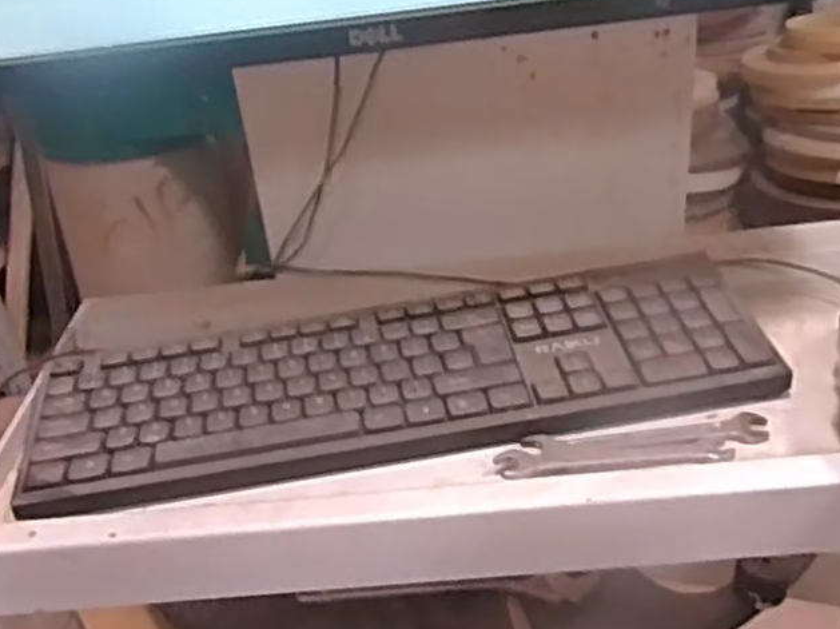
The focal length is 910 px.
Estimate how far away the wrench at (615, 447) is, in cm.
49.2
